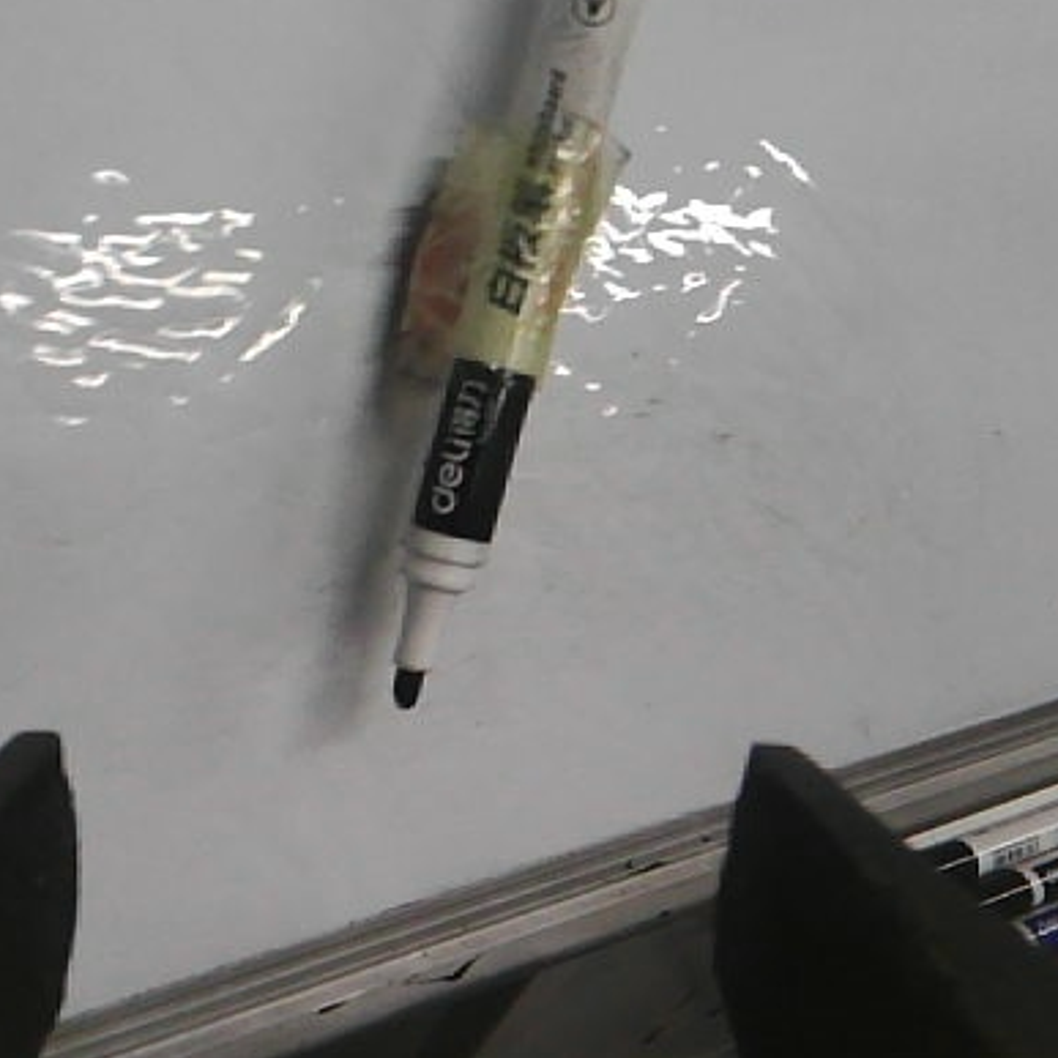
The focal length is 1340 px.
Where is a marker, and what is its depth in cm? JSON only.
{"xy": [564, 94], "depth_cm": 20.2}
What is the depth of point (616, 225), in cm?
24.8
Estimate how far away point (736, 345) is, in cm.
26.3
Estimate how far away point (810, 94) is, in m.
0.26
